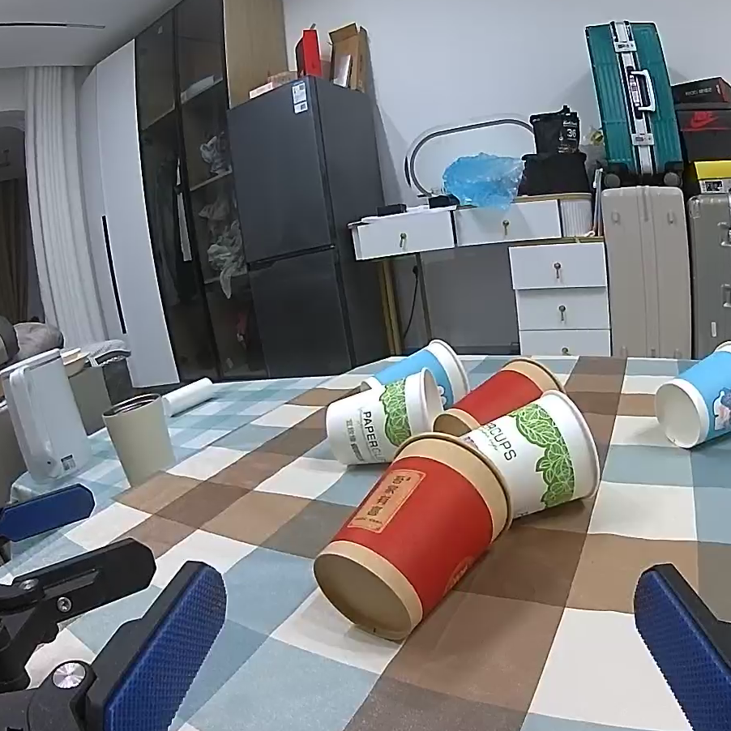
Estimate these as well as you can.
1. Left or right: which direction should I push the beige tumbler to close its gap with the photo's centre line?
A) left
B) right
B
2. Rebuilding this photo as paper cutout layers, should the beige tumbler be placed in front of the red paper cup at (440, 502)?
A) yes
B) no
B
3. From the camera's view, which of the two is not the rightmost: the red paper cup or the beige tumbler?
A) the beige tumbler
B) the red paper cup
A
